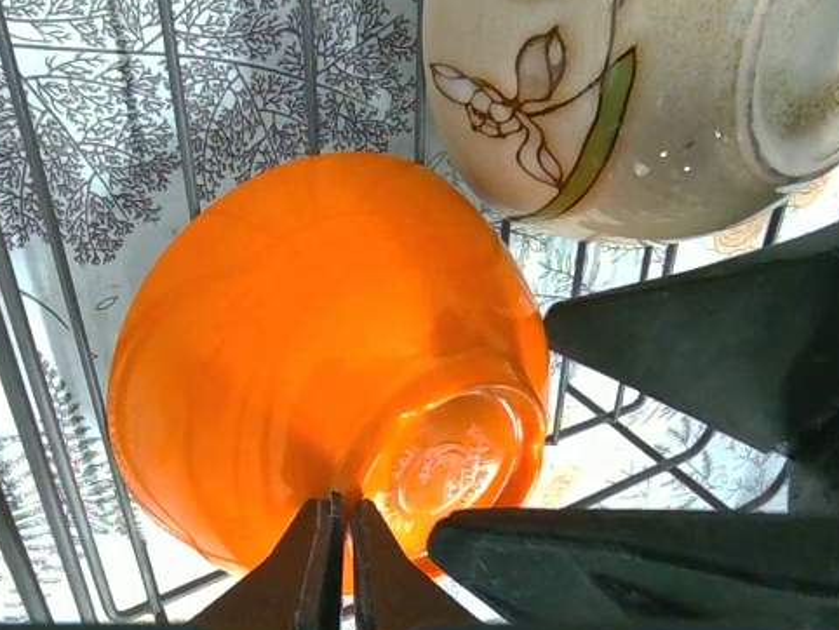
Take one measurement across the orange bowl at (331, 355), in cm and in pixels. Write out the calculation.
Real span: about 9.6 cm
Edges: (114, 358), (547, 366)
Apparent span = sqrt((547 - 114)^2 + (366 - 358)^2) = 433 px
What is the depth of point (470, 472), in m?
0.166
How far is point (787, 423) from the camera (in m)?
0.202
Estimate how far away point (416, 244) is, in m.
0.153
